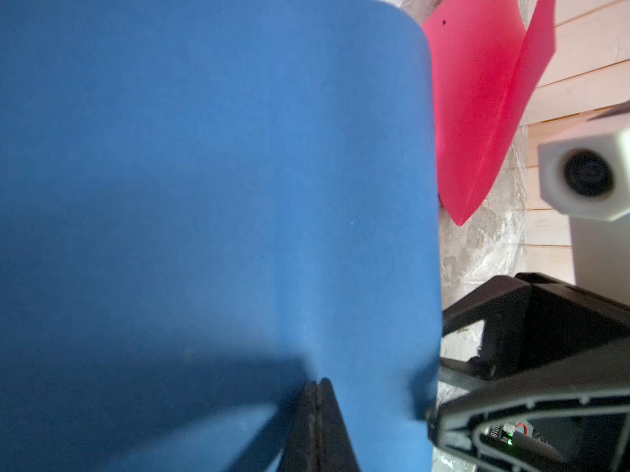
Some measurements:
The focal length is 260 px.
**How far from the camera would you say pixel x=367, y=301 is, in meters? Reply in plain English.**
Along the camera's viewing axis, pixel x=367, y=301 is 0.105 m out.

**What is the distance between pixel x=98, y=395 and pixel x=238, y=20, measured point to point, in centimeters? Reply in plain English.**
Going straight from pixel x=98, y=395 to pixel x=238, y=20 covers 8.7 cm.

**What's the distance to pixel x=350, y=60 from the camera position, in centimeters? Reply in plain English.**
The distance between the lens and pixel x=350, y=60 is 9.1 cm.

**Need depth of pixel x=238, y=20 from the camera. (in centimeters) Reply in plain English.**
Pixel x=238, y=20 appears at a camera distance of 6.7 cm.

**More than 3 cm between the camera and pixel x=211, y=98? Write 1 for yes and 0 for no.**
1

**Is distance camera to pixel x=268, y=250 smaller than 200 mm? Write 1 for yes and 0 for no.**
1

